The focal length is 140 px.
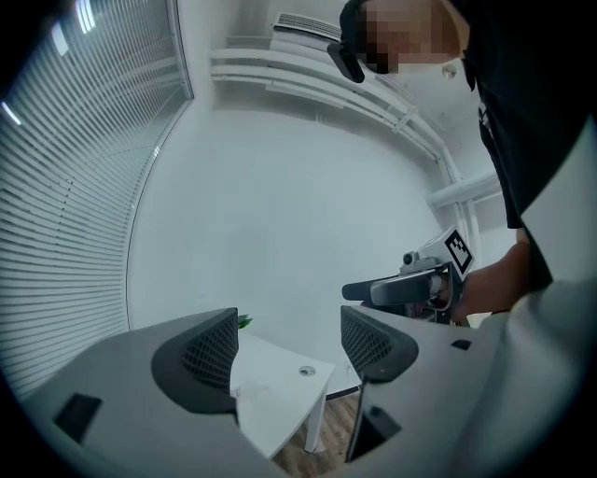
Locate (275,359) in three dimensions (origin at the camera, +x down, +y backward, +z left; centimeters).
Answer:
(51.1, -47.7, 9.4)

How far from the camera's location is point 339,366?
0.827m

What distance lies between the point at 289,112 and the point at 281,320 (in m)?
1.848

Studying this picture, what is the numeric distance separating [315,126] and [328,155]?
15.52 inches

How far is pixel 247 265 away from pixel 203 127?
1.267 m

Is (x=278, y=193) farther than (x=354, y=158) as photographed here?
No

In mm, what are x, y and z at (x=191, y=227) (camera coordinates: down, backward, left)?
(-67, -774, 678)

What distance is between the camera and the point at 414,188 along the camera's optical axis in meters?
1.432

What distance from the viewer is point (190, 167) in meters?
0.832

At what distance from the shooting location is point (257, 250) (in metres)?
0.864

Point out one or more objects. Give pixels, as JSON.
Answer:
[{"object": "disc", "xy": [306, 372]}]

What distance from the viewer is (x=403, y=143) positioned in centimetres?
161.2

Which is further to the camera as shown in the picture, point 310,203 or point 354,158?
point 354,158

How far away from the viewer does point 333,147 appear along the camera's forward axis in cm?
119.3

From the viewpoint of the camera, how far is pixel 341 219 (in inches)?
41.55

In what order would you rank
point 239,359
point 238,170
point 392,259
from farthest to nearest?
point 392,259 → point 238,170 → point 239,359

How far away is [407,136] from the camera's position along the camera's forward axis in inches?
49.61

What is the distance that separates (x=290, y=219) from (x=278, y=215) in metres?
0.088
